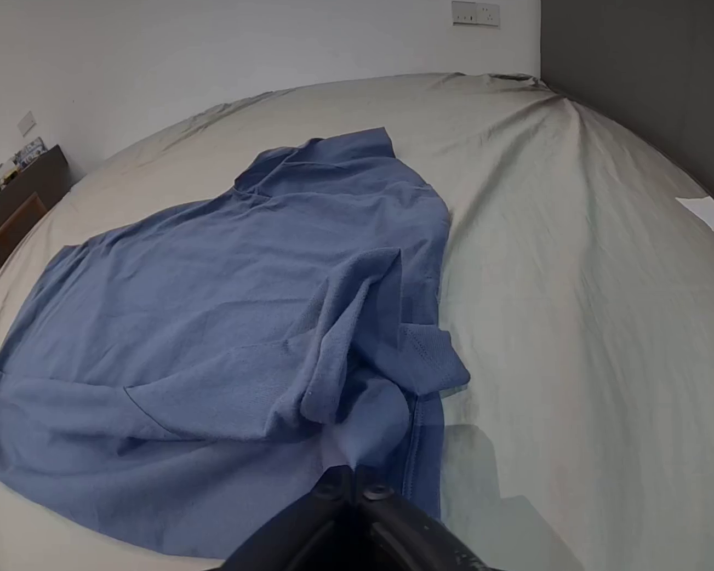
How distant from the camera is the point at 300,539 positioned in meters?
0.06

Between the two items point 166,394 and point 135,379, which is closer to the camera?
point 166,394

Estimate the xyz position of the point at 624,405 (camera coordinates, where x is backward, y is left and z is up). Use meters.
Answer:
(-0.134, -0.166, -0.066)

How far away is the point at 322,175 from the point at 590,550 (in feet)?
1.34

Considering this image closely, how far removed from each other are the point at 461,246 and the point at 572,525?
214mm

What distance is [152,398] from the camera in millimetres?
163

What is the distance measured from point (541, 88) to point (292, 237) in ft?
3.48

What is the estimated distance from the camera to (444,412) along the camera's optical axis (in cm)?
15.5

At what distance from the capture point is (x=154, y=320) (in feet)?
0.80

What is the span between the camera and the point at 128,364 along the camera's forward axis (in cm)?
21.1

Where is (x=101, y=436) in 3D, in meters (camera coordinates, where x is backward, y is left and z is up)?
(-0.153, 0.184, -0.098)

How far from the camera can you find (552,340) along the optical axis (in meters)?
0.18

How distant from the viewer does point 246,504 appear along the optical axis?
0.13 m

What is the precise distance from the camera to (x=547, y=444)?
13.1 cm

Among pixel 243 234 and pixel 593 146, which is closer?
pixel 243 234

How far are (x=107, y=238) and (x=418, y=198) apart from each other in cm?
46.2

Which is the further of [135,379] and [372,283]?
[135,379]

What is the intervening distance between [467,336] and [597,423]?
0.10 m

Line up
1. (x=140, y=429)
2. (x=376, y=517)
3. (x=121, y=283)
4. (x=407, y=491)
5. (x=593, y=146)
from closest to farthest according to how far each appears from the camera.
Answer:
(x=376, y=517) → (x=407, y=491) → (x=140, y=429) → (x=121, y=283) → (x=593, y=146)

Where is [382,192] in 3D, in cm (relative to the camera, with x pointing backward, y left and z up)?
(-32.1, -2.7, 9.9)

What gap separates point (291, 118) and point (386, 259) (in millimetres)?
632

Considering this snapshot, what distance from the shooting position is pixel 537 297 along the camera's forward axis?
202mm

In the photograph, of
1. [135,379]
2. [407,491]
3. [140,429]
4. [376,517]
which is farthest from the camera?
[135,379]
